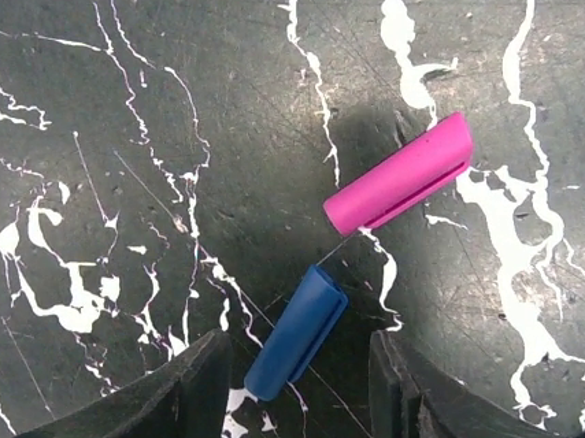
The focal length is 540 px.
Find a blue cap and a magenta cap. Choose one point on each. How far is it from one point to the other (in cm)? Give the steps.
Blue cap: pixel (317, 305), depth ≈ 14.9 cm
Magenta cap: pixel (439, 155), depth ≈ 13.4 cm
Offset in the image plane ≈ 4.9 cm
Depth offset = 14.9 - 13.4 = 1.5 cm
Distance = √(offset in the image plane² + depth offset²) = √(4.9² + 1.5²) = 5.1 cm
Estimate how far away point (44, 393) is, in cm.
17.2
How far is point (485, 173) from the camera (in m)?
0.145
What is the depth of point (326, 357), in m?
0.162
